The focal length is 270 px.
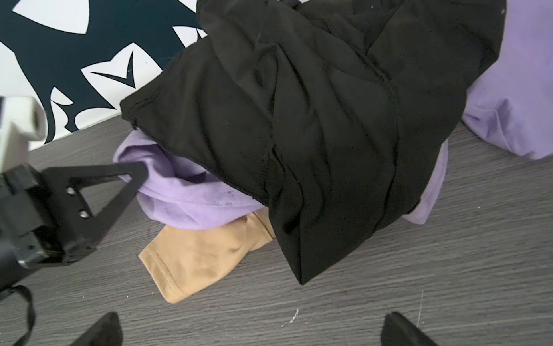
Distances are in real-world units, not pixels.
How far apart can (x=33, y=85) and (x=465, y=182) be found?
1.943 ft

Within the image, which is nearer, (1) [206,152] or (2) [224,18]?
(1) [206,152]

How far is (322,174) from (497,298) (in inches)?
5.50

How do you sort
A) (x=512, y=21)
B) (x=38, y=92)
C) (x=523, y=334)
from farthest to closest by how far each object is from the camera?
(x=38, y=92) → (x=512, y=21) → (x=523, y=334)

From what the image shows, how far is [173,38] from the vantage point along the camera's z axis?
37.8 cm

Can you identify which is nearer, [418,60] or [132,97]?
[418,60]

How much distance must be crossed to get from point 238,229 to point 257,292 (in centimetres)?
5.5

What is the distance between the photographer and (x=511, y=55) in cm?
23.9

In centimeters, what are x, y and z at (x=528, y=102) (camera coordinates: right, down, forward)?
(18.7, -4.9, 21.7)

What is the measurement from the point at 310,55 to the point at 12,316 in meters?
0.459

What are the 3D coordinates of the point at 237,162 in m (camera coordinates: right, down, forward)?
(-0.035, -0.008, 0.232)

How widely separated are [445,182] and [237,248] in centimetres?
18.6

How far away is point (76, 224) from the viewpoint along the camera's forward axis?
0.200 metres

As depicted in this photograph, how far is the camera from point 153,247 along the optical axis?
28.9cm

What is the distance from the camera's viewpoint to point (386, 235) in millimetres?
231

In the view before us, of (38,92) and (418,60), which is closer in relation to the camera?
(418,60)

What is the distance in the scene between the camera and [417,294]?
208 mm

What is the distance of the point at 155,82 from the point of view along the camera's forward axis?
0.926 ft

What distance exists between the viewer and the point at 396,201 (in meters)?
0.192

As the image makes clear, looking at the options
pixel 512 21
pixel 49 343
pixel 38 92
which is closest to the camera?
pixel 512 21

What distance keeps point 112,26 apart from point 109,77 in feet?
0.281

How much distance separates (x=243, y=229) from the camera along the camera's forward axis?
249 millimetres

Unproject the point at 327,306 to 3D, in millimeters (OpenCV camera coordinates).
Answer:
(40, 101, 221)
